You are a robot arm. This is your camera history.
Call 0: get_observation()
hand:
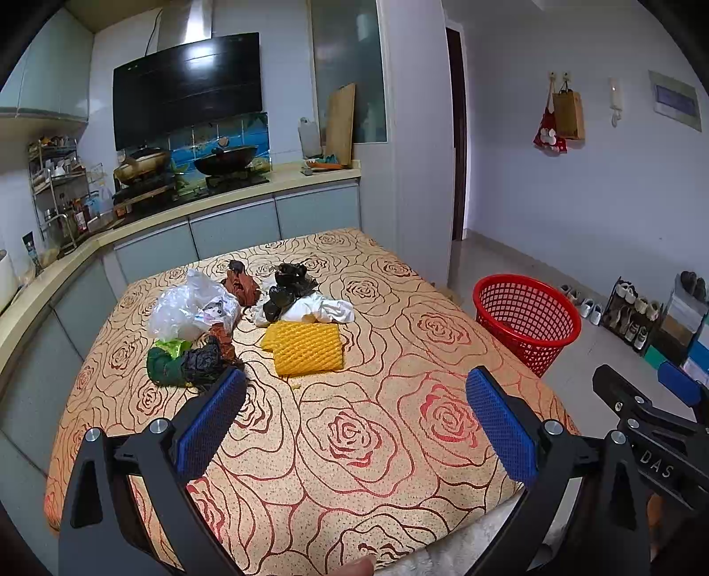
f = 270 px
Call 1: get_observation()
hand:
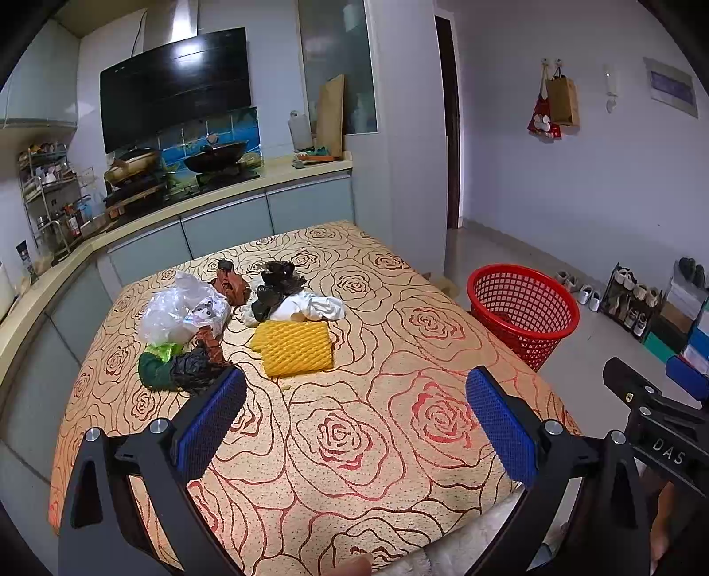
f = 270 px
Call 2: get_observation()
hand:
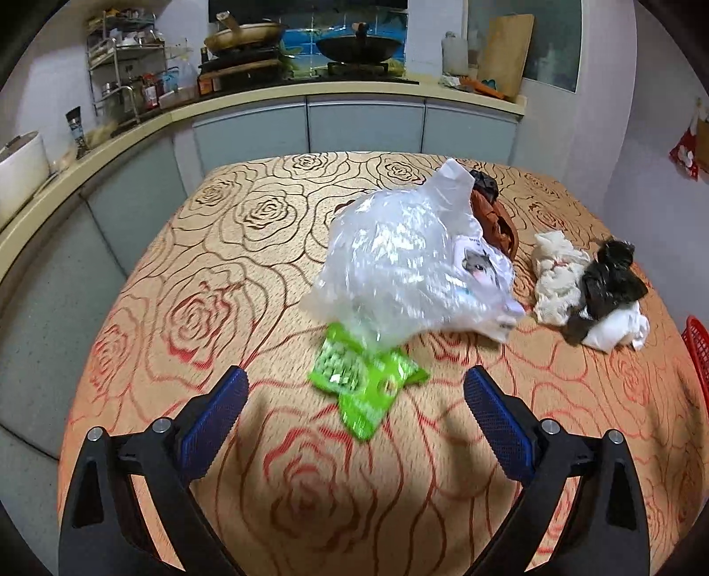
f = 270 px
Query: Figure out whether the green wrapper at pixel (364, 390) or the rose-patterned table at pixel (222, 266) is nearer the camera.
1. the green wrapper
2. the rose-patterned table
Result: 1.
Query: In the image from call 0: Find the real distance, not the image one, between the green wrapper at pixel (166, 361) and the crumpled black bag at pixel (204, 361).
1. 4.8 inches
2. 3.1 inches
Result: 2.
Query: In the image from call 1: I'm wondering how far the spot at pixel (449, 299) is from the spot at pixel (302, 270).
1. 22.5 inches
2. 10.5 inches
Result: 2.
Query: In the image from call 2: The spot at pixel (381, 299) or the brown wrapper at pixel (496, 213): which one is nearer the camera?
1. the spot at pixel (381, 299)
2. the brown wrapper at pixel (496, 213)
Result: 1.
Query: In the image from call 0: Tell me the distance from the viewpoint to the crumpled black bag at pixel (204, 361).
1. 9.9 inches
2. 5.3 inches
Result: 1.
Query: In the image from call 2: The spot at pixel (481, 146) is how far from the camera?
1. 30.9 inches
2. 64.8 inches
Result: 1.
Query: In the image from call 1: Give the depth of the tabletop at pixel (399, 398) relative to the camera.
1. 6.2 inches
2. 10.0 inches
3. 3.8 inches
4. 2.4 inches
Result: 2.
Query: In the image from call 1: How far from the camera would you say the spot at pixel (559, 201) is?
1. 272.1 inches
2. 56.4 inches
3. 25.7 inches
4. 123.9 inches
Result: 2.
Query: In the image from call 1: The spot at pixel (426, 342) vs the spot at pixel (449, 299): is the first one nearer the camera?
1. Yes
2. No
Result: 1.
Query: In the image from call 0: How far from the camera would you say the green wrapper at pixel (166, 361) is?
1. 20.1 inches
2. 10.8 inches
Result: 2.
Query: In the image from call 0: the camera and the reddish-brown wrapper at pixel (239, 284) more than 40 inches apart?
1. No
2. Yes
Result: 1.
